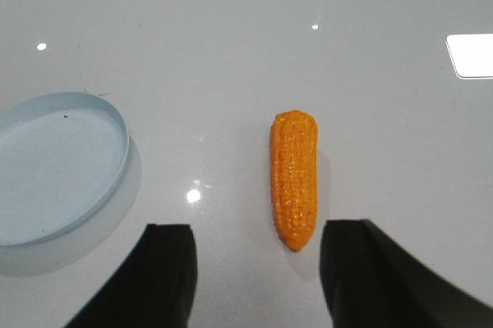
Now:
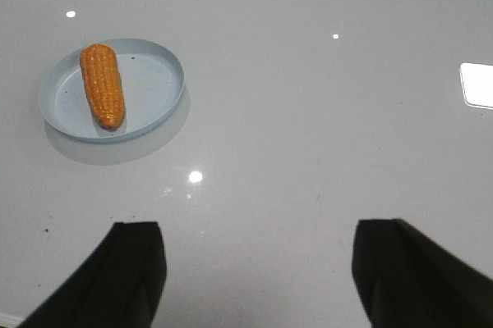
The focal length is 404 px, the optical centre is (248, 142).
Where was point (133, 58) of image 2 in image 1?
[65, 117]
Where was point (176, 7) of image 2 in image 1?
[116, 42]
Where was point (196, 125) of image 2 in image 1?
[152, 195]
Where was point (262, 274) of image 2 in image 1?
out of view
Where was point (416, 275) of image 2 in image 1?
on the gripper
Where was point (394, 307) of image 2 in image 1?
on the gripper
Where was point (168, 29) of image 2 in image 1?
[108, 71]
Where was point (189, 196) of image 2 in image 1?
hidden
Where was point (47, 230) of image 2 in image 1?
out of view
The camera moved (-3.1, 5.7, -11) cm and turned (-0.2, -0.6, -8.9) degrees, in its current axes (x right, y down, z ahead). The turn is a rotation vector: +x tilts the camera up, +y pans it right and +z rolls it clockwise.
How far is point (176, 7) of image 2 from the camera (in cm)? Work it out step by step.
Match in image 1: (116, 42)
Lens distortion: small
With the camera's turn undone = (116, 42) rotated by (0.2, 0.6, 8.9) degrees = (138, 22)
Shift in x = 138 - 176 = -38 px
Pixels from centre = 138 - 248 = -110 px
Depth = (focal length · move right - pixels from centre · move ahead) / shift = (404 · (-3.1) - (-110) · (-11)) / (-38) = (-1252.4 - 1210) / (-38) = -2462.4 / (-38) = 64.8 cm
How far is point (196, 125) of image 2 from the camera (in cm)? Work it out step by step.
Match in image 1: (152, 195)
Lens distortion: small
With the camera's turn undone = (152, 195) rotated by (0.2, 0.6, 8.9) degrees = (150, 178)
Shift in y = 178 - 125 = 53 px
Pixels from centre = 178 - 142 = 36 px
Depth = (focal length · move down - pixels from centre · move ahead) / shift = (404 · 5.7 - 36 · (-11)) / 53 = (2302.8 - (-396)) / 53 = 2698.8 / 53 = 50.9 cm
